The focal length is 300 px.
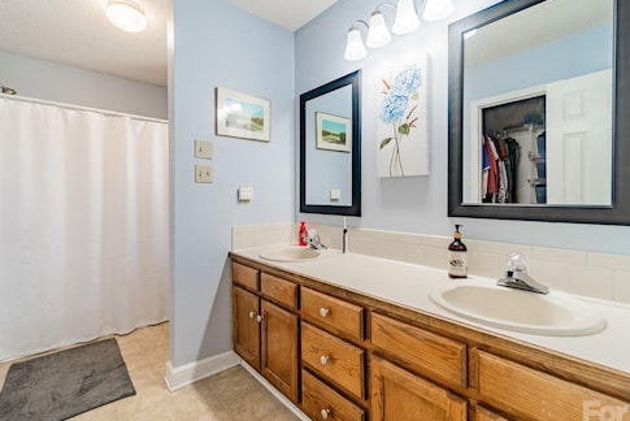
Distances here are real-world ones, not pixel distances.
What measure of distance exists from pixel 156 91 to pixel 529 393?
12.5 ft

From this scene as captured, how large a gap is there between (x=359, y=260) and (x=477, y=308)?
625 mm

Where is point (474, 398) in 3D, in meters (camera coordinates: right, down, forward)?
(0.44, 0.51, 0.86)

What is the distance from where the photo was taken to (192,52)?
5.76 feet

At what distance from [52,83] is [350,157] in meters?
2.88

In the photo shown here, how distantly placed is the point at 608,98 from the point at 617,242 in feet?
1.57

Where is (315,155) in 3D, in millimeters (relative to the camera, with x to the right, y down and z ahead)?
(-9, -396, 2102)

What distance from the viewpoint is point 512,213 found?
4.07ft

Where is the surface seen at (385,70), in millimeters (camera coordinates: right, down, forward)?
(380, -773, 1635)

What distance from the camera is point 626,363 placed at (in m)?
0.67

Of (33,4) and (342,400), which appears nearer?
(342,400)

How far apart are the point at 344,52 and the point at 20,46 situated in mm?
2717

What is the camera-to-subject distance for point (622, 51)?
39.2 inches

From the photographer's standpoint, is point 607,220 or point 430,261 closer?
point 607,220

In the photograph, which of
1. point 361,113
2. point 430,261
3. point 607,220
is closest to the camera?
point 607,220

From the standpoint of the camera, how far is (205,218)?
185 cm

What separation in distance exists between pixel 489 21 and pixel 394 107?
0.52 metres

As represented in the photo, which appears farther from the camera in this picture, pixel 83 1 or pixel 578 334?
pixel 83 1

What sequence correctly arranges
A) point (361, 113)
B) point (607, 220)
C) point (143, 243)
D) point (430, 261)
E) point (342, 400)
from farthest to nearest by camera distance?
1. point (143, 243)
2. point (361, 113)
3. point (430, 261)
4. point (342, 400)
5. point (607, 220)

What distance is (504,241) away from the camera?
1270mm

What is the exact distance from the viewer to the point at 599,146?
3.48 feet

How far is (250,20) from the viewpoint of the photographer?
6.59ft

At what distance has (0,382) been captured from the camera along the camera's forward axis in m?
1.77
